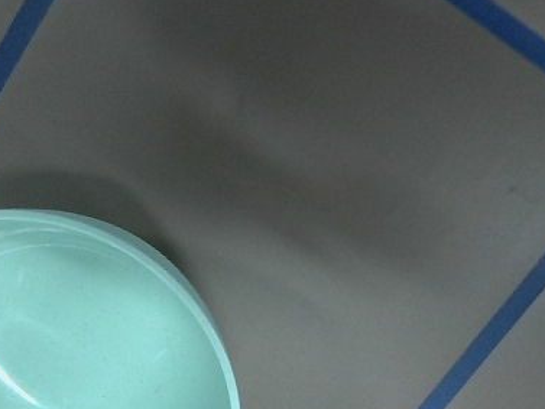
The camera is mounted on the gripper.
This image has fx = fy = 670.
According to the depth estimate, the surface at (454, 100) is 0.273 m from the camera.
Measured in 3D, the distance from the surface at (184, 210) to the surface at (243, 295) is 0.045 m.
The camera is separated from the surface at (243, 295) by 0.288 m.
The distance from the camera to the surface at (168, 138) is 0.275 m.
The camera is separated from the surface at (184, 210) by 0.281 m.
